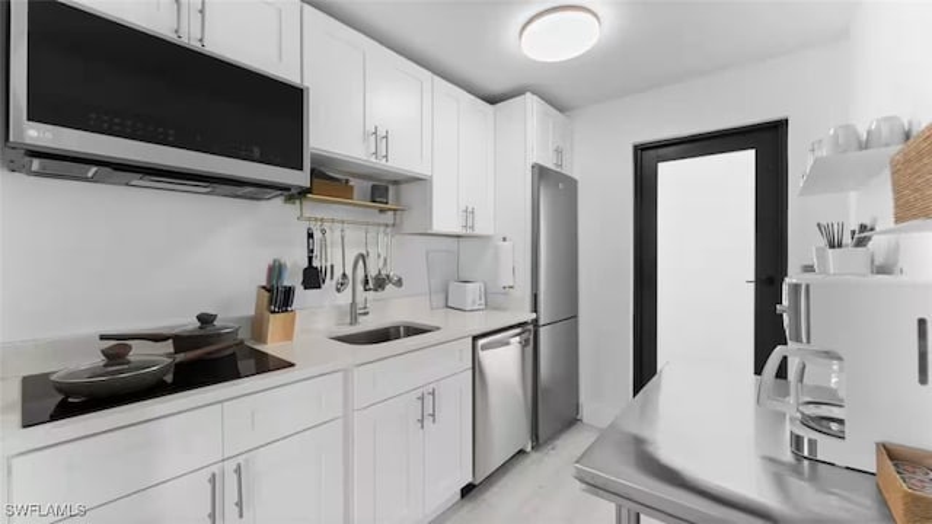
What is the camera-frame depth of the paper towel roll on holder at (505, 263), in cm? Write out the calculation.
Edge pixels: (504, 237), (505, 289)
Real span across the line of sight ≈ 36.4 cm
Apparent span = √((505 − 504)² + (289 − 237)²) = 52 px
Focal length ≈ 380 px
Distance from the camera = focal length × real span / apparent span = 380 × 36.4 / 52 = 266.0 cm
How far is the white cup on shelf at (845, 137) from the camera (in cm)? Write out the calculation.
Edge pixels: (823, 138), (862, 138)
Real span across the line of sight ≈ 12.2 cm
Apparent span = 862 − 823 = 39 px
Distance from the camera = focal length × real span / apparent span = 380 × 12.2 / 39 = 118.9 cm
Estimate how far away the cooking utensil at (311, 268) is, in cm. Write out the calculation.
Edge pixels: (311, 226), (305, 289)
Real span across the line of sight ≈ 32.0 cm
Apparent span = √((311 − 305)² + (289 − 226)²) = 63 px
Distance from the camera = focal length × real span / apparent span = 380 × 32.0 / 63 = 193.0 cm
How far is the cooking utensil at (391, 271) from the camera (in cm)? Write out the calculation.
Edge pixels: (387, 233), (399, 288)
Real span across the line of sight ≈ 35.3 cm
Apparent span = √((399 − 387)² + (288 − 233)²) = 56 px
Distance from the camera = focal length × real span / apparent span = 380 × 35.3 / 56 = 239.5 cm
